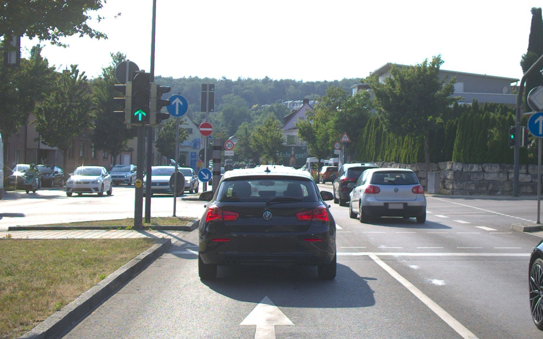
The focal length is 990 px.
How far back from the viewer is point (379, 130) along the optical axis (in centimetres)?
7268

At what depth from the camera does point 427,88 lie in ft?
176

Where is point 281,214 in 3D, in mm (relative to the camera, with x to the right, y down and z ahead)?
(119, 529, 11798)

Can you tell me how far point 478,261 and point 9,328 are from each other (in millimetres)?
9430

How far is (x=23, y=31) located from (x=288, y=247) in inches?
154

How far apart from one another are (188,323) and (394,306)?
2.47m

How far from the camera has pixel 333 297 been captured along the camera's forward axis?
446 inches

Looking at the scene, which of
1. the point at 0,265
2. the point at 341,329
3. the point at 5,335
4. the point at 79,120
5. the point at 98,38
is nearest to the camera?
the point at 5,335

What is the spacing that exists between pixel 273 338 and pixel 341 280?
376cm

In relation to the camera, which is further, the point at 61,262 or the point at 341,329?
the point at 61,262

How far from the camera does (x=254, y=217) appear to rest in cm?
1178

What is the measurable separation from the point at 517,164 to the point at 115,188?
2014 cm

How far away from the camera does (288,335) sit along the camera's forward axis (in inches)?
354

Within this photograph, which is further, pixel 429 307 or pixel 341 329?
pixel 429 307

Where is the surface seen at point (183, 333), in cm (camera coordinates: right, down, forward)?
(-79, 146, 886)

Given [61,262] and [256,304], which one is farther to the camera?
[61,262]

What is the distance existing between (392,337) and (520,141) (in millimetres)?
38959

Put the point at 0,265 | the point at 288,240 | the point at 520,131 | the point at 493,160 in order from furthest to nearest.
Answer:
the point at 493,160, the point at 520,131, the point at 0,265, the point at 288,240

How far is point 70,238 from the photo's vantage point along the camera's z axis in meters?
19.6

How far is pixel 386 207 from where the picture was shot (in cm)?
2525

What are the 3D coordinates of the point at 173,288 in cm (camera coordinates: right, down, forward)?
(-119, 144, 1199)

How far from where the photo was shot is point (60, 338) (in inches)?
326

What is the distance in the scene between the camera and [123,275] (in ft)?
40.3
